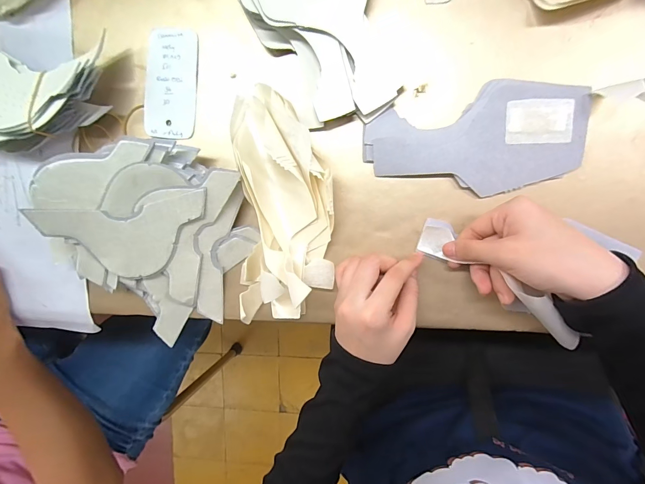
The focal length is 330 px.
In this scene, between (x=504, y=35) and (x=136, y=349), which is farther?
(x=136, y=349)

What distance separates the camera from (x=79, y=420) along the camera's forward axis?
0.403 m

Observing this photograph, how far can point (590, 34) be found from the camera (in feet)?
0.940

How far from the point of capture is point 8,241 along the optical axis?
355 millimetres

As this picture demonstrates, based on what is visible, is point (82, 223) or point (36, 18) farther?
point (36, 18)

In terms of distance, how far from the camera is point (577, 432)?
0.349 meters

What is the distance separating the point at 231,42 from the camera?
1.037 ft

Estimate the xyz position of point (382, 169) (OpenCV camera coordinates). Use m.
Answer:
(0.056, -0.068, 0.313)

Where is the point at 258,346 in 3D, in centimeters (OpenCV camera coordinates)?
(-20.7, 34.0, 107.9)

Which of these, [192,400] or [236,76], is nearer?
[236,76]

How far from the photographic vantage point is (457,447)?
33.3 cm

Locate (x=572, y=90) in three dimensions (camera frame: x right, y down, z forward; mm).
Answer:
(213, -129, 283)

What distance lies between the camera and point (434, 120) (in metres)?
0.307

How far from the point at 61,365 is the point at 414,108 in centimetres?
65.8

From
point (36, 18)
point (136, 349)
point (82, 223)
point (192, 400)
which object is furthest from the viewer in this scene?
point (192, 400)

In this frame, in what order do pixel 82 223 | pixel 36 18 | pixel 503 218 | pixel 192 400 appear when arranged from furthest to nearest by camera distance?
pixel 192 400 → pixel 36 18 → pixel 82 223 → pixel 503 218

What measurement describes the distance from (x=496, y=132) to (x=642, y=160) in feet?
0.419

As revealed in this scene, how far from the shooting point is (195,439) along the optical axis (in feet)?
3.679

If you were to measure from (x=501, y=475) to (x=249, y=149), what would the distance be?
1.124ft

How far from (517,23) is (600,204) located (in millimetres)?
176

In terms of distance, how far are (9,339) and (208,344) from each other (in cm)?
74.1

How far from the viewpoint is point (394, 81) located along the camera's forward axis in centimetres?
30.1

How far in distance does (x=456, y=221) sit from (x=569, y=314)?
0.380 ft
